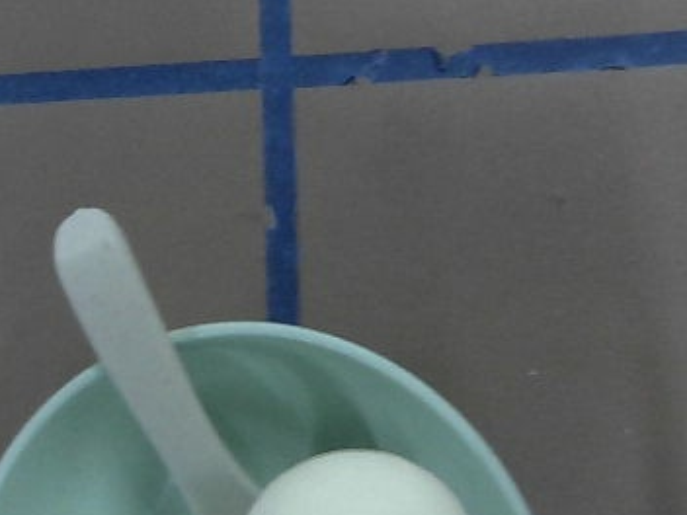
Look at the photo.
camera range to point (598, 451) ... 25.3 cm
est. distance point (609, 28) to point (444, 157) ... 6.0 cm
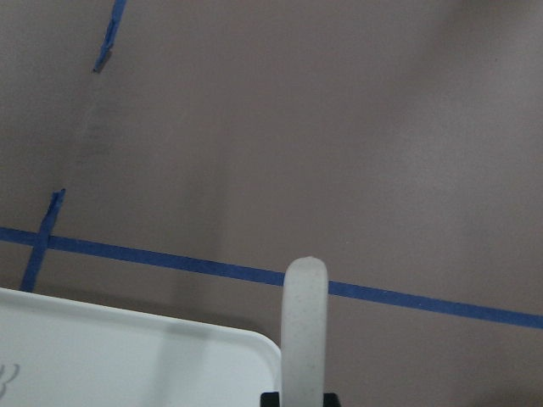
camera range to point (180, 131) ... 31.9 cm
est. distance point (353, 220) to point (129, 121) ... 19.5 cm
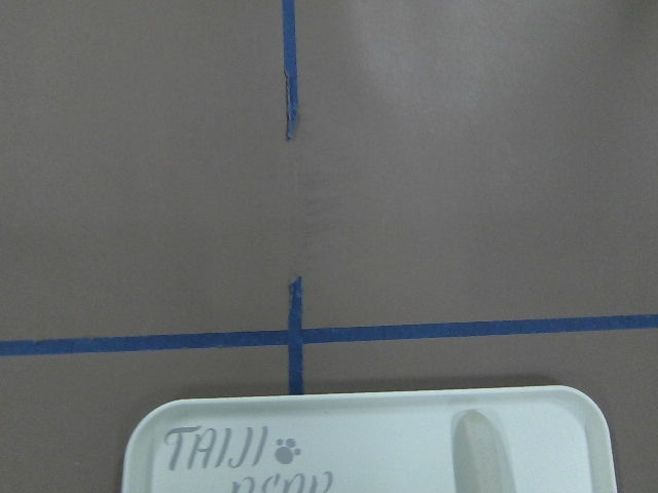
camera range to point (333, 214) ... 34.3 cm
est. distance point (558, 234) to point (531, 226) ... 2.2 cm
